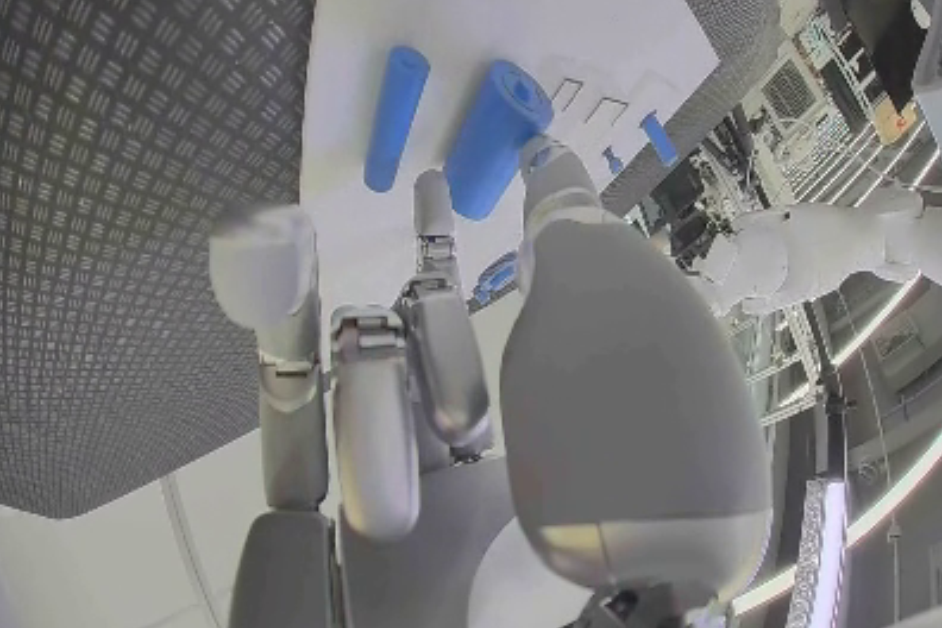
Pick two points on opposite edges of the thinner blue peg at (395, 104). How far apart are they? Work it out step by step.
Real size ≈ 4.8 cm
Endpoints: (369, 187), (413, 49)
Size in pixels = √((413 - 369)² + (187 - 49)²) = 145 px
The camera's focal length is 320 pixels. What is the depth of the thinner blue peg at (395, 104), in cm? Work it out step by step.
Distance from the camera = focal length · real size / size in pixels = 320 · 4.8 / 145 = 10.6 cm
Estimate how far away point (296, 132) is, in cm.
9.9
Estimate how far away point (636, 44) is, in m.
0.175
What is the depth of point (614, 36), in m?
0.157
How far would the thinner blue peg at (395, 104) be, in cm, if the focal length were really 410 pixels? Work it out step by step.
Distance from the camera = focal length · real size / size in pixels = 410 · 4.8 / 145 = 13.6 cm
